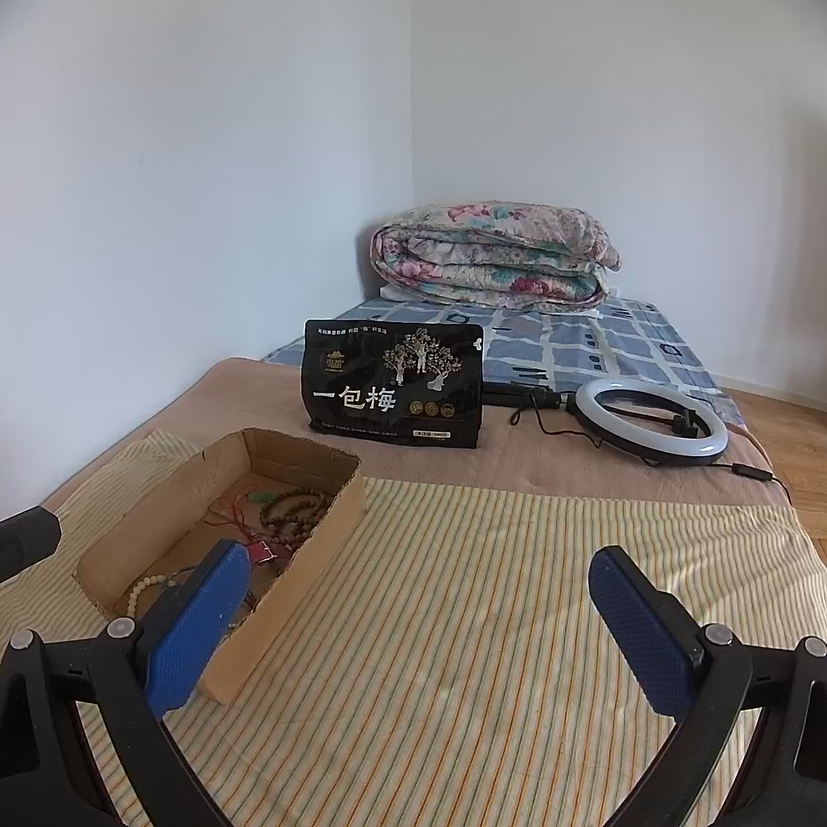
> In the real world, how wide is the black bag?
15.2 cm.
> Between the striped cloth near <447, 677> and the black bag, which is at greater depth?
The black bag.
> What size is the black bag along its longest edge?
23.5 cm.
